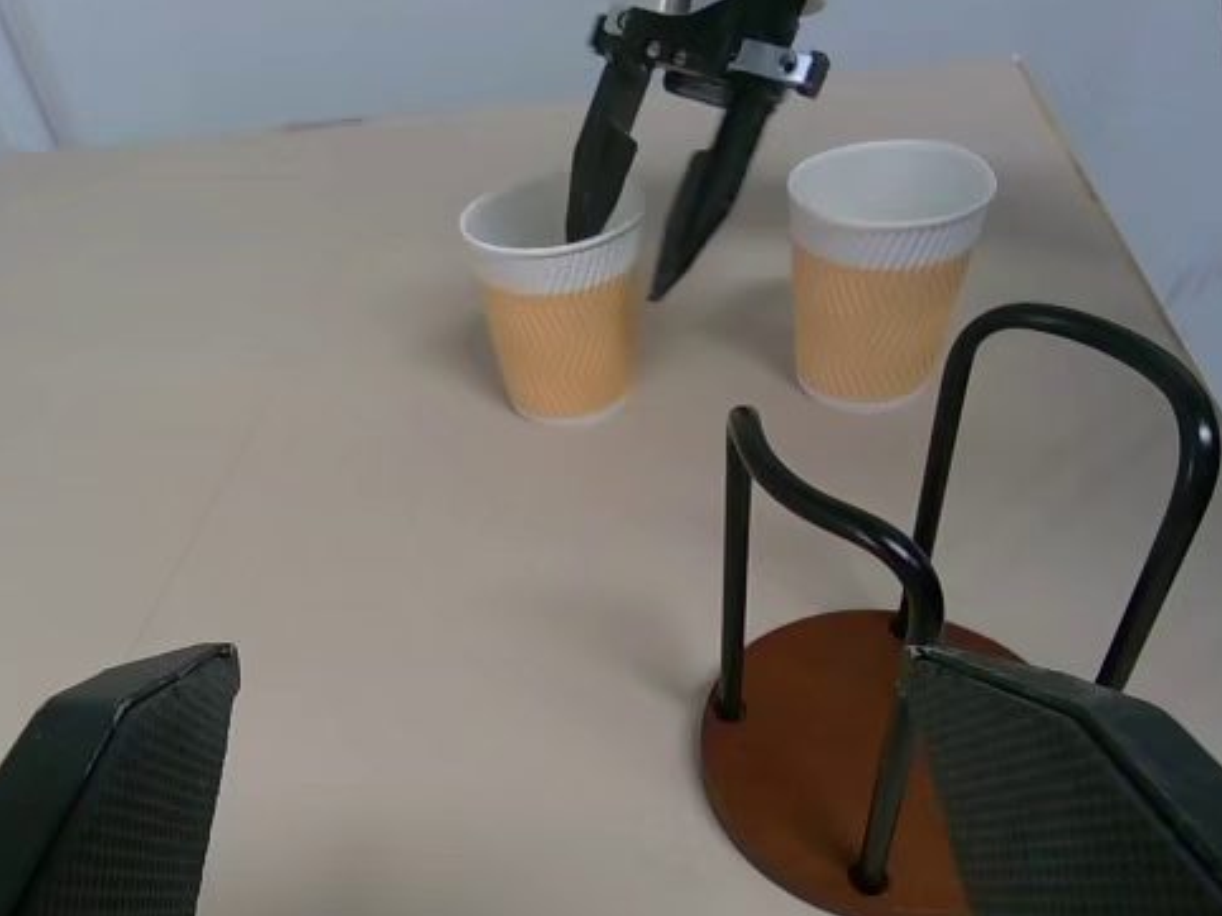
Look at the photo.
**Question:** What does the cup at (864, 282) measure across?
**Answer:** The cup at (864, 282): about 60 millimetres.

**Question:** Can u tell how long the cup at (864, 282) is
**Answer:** That's around 98 millimetres.

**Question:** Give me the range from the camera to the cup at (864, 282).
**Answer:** It's about 358 millimetres away.

